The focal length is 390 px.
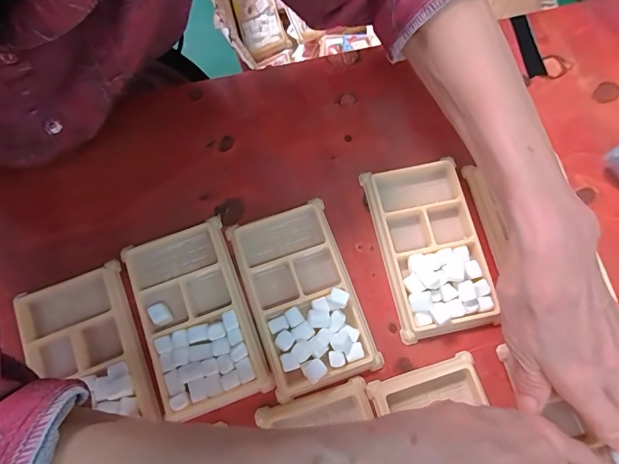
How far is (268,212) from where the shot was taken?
1.047 feet

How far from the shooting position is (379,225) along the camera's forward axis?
0.308 metres

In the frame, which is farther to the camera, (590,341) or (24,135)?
(24,135)

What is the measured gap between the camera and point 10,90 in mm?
252

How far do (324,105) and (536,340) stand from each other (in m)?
0.244

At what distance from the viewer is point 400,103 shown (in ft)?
1.146

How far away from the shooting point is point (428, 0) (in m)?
0.249

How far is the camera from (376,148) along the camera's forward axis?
13.24 inches

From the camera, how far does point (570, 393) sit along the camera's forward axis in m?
0.233

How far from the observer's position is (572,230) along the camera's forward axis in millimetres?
219

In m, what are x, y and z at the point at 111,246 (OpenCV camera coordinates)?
(-0.157, 0.012, 0.307)

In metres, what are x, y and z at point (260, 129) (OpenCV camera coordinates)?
(-0.043, -0.089, 0.340)

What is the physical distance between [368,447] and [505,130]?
0.626 ft

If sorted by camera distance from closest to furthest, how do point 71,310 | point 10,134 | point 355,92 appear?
1. point 10,134
2. point 71,310
3. point 355,92

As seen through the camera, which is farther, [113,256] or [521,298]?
[113,256]

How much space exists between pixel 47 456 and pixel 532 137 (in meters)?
0.283

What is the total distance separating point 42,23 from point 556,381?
1.164ft

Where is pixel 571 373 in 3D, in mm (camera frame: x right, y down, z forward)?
(154, 84, 229)

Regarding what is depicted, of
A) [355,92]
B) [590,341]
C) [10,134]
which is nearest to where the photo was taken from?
[590,341]

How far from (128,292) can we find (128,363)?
0.177 feet

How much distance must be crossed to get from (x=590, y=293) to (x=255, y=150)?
25.7 cm

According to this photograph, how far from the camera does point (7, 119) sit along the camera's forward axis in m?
0.259

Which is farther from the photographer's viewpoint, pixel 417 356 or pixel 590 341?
pixel 417 356
